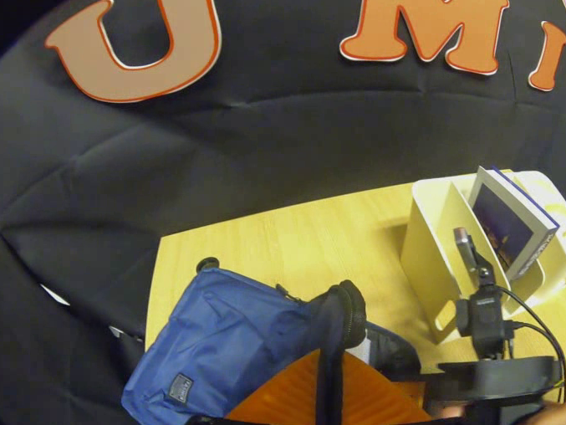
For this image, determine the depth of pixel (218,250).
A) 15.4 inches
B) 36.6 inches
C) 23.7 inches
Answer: C
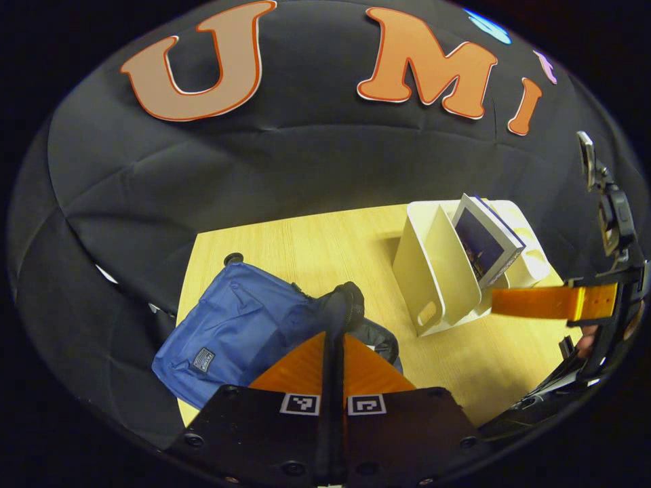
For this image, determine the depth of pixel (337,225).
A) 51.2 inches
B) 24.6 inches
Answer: B
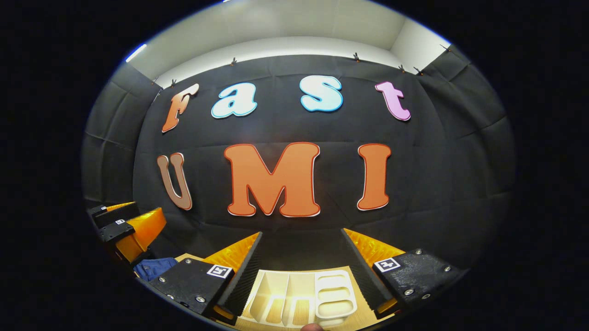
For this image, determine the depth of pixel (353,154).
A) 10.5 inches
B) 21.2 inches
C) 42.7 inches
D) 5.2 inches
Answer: B
